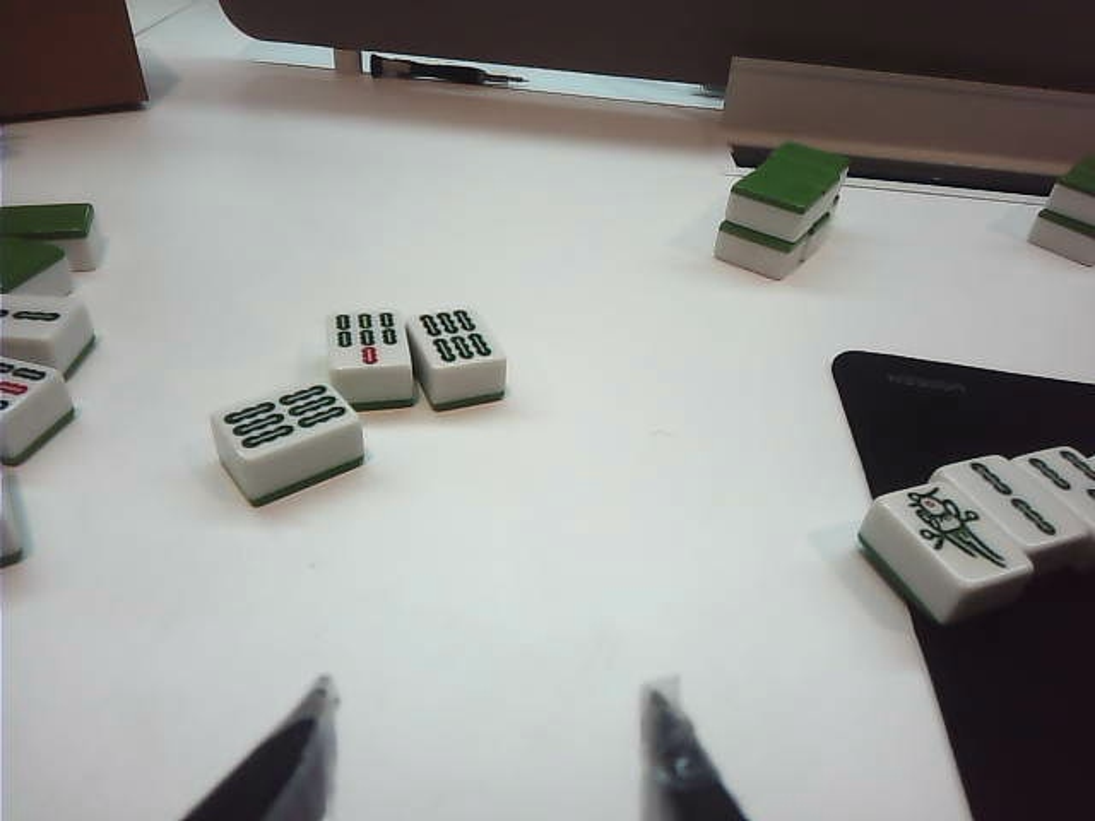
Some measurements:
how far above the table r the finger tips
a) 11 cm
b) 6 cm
a
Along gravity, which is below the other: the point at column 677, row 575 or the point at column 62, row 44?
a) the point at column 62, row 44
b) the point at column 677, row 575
b
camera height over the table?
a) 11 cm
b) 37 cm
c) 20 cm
c
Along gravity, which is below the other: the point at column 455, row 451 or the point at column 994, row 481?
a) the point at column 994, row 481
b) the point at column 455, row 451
b
